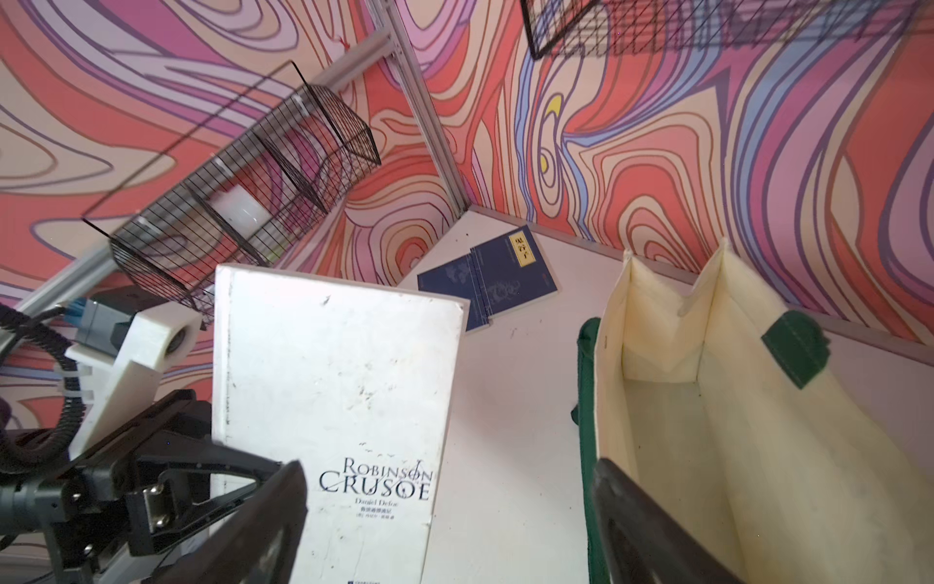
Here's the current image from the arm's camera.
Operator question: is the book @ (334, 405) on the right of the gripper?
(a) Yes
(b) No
(b)
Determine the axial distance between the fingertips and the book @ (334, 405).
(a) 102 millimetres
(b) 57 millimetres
(a)
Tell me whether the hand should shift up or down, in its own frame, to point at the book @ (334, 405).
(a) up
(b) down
(b)
